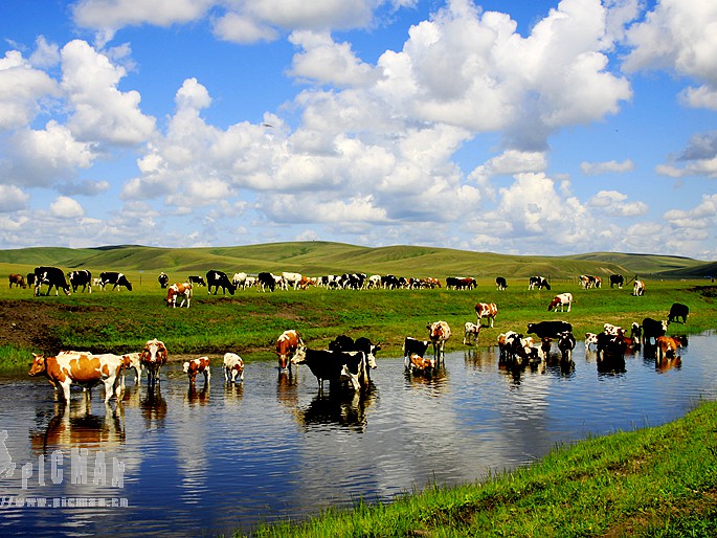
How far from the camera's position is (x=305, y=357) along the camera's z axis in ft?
98.8

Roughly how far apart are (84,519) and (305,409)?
10.9 metres

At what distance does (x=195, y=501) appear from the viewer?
13423mm

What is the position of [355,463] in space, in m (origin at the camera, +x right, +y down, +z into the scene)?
(-0.08, 4.62, 16.20)

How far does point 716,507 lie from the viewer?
34.6 ft

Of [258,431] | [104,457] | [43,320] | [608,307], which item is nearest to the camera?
[104,457]

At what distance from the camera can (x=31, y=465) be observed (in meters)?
15.7

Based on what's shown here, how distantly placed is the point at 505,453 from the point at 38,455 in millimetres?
11478

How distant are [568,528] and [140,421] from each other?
46.4 feet

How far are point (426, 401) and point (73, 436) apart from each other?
11587mm

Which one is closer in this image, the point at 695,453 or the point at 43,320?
the point at 695,453

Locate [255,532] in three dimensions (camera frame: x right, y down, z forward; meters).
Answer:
(-1.77, 4.55, 11.74)

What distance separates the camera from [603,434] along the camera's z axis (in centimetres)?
1865

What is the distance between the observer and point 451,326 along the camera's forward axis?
5114 centimetres

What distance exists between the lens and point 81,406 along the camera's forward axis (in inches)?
896

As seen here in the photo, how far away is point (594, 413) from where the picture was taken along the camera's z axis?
21.9 metres

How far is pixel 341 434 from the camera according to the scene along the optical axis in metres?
19.1

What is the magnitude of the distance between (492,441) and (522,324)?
116 feet

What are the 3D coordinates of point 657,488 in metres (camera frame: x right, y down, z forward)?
(5.06, 3.71, 11.64)

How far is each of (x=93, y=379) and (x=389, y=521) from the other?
49.9ft

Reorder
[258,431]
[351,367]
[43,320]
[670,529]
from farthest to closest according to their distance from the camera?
[43,320], [351,367], [258,431], [670,529]

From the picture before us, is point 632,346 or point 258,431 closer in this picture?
point 258,431

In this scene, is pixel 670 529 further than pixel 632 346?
No
